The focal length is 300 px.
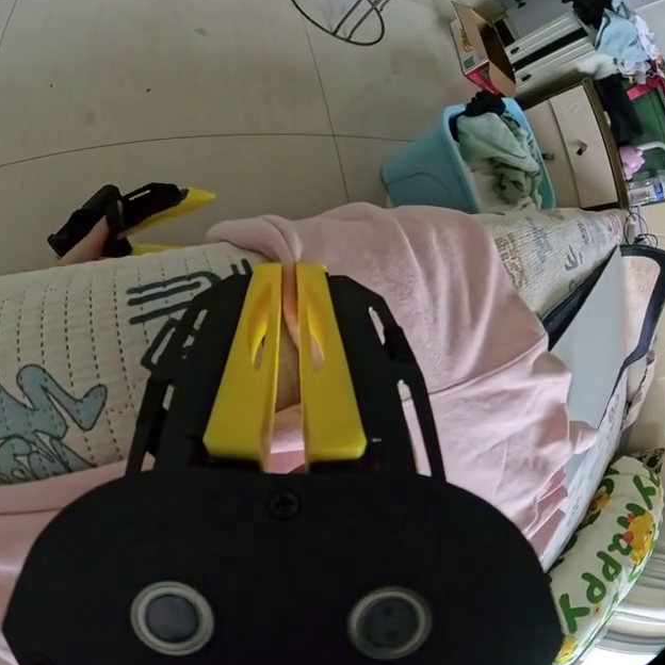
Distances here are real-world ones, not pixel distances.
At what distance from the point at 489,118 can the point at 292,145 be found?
531 millimetres

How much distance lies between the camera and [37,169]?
371mm

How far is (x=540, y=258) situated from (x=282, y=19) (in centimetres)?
99.9

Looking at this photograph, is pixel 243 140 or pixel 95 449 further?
pixel 243 140

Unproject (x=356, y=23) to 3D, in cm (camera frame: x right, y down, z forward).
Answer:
(14.4, -111.4, 71.7)

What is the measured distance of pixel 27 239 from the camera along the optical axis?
1.292 ft

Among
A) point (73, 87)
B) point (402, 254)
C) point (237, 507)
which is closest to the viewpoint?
point (237, 507)

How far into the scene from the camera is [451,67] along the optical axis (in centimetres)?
99.6

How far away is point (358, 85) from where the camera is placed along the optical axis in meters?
0.758

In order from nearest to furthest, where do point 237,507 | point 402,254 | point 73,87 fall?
point 237,507
point 402,254
point 73,87

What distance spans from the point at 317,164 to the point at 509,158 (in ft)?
1.701

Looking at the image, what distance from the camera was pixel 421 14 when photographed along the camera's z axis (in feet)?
2.895

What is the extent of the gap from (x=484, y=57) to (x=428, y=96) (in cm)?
44.3

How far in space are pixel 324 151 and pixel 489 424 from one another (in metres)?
0.773

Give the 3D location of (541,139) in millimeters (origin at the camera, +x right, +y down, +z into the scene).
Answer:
(1059, -842, 1051)

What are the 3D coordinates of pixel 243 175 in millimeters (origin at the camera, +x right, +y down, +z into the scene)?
(-212, -379, 631)

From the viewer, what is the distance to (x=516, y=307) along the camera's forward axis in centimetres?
28.1

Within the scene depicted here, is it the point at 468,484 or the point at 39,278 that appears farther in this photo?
the point at 468,484

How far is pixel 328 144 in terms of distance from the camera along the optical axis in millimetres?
738

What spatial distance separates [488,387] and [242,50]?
0.953 metres

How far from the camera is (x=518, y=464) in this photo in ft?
1.021

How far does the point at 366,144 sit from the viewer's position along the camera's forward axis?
2.631 feet

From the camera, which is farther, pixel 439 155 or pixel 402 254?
pixel 439 155
